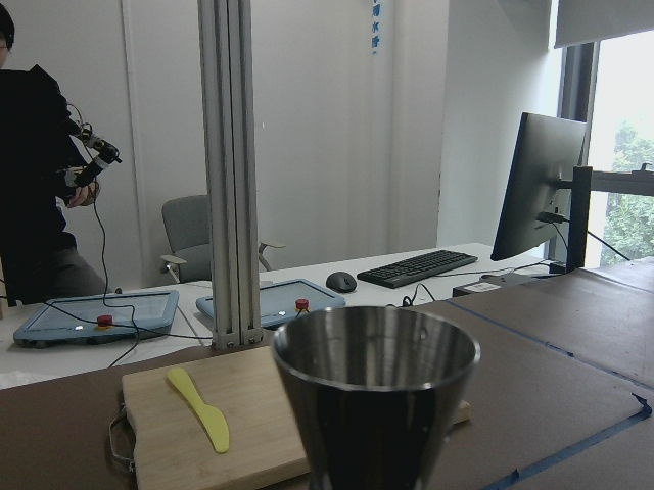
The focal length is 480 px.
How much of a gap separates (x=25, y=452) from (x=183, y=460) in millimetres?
168

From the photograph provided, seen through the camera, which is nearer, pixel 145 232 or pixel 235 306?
pixel 235 306

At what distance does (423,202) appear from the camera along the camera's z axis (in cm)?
254.3

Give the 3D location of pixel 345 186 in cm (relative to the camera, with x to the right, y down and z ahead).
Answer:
(11.6, -38.8, 300.0)

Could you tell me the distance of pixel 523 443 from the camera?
470mm

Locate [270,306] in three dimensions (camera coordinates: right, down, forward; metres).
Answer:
(-0.129, 0.133, 1.072)

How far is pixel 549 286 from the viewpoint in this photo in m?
0.974

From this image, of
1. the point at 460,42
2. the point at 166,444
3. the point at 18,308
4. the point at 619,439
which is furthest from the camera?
the point at 460,42

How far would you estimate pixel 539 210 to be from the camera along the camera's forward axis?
1.145m

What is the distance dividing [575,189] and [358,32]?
1965 mm

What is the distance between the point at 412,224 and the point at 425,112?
59.2 centimetres

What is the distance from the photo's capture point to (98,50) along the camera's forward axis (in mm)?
2182

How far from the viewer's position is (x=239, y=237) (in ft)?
2.123

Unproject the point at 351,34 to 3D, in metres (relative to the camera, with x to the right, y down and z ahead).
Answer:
(0.137, -1.255, 2.789)

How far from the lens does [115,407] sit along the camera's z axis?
527 mm

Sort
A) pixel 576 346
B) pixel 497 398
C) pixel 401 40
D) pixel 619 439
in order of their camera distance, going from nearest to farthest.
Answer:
pixel 619 439, pixel 497 398, pixel 576 346, pixel 401 40

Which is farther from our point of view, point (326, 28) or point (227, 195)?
point (326, 28)

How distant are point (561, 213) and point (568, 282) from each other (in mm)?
332

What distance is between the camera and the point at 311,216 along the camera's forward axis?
292.3 cm

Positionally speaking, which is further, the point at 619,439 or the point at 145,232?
the point at 145,232

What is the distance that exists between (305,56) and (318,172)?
2.156ft

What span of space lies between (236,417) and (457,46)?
2.295 metres

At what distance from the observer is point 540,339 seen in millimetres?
716
